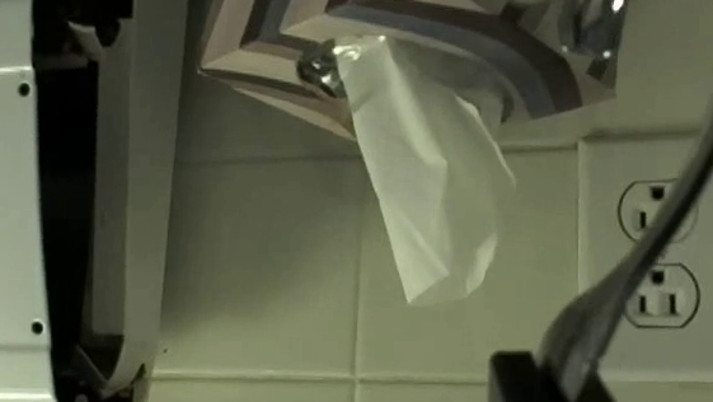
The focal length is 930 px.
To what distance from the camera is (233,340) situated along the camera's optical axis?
46.0cm

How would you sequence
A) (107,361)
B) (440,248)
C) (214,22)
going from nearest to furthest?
(440,248)
(214,22)
(107,361)

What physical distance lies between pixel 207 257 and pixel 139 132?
0.078 metres

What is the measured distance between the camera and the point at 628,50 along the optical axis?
45.0cm

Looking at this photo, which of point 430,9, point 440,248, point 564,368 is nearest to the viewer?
point 564,368

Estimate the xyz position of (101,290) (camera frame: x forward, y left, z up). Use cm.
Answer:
(40.9, 11.2, -4.0)

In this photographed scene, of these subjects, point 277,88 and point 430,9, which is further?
point 277,88

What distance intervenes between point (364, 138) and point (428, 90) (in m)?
0.029

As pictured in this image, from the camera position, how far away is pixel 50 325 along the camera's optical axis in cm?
36.3

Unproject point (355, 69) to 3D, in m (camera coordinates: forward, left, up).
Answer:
(0.326, 0.000, 0.045)

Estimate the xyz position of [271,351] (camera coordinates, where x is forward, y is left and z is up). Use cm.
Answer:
(45.4, 4.2, -7.4)

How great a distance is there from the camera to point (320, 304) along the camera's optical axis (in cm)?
45.4

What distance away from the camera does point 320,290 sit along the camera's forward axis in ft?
1.497

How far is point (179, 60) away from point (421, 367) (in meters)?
0.194

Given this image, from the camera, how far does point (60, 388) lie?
36.7 centimetres

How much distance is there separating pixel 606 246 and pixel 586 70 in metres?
0.115

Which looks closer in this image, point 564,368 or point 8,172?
point 564,368

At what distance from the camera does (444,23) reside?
0.302 meters

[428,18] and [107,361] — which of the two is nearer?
[428,18]

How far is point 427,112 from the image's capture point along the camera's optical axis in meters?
0.318

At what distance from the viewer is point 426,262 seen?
0.322m

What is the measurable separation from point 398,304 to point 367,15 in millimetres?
178

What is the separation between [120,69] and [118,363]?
130 mm
